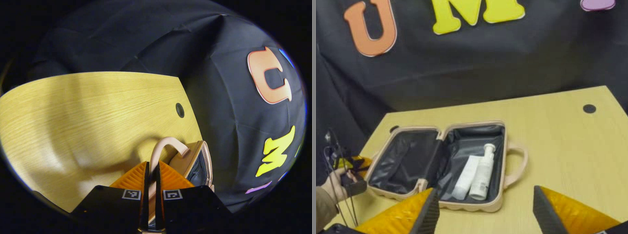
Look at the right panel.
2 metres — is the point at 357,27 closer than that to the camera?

yes

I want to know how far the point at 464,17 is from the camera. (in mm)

approximately 753 millimetres

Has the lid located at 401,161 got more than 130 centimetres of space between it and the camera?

no

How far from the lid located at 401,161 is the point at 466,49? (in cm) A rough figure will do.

approximately 52 centimetres

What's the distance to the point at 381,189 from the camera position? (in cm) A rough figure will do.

approximately 62 centimetres

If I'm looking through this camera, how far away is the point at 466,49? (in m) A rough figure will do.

approximately 0.84 metres

